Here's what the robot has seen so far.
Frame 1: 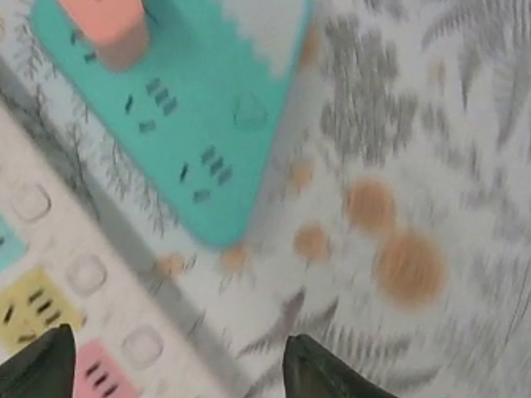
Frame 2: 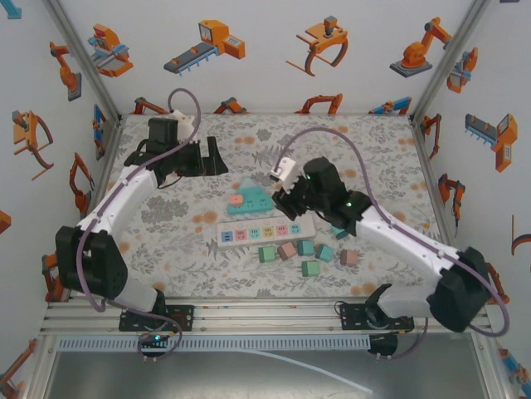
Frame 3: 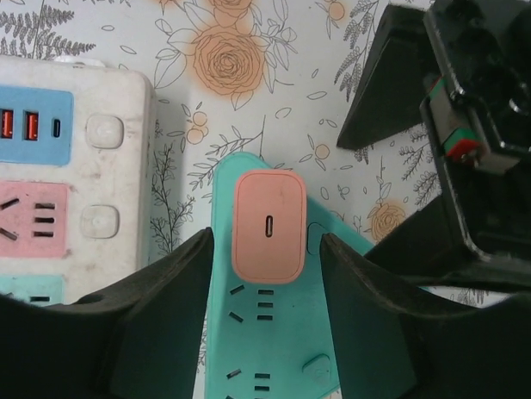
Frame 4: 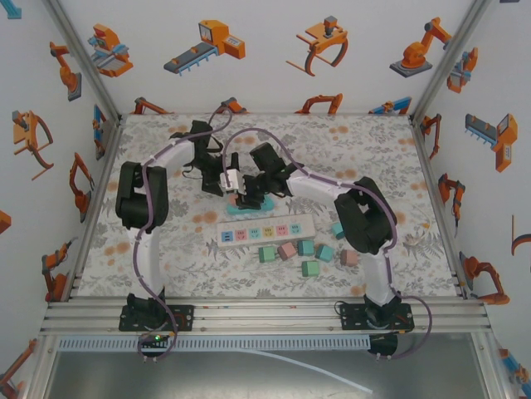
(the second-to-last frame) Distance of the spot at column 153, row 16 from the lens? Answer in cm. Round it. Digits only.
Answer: 19
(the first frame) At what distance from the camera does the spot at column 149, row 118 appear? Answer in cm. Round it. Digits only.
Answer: 30
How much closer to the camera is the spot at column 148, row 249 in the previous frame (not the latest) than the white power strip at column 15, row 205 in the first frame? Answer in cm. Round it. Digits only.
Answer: 9
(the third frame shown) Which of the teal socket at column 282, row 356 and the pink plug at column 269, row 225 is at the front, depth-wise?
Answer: pink plug
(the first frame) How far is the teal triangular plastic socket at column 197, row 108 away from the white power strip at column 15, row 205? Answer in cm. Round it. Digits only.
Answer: 10
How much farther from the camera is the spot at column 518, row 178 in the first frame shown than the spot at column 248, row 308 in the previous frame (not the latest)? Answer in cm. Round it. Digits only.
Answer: 21
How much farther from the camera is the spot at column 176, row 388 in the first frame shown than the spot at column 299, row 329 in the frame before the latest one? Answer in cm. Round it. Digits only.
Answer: 11
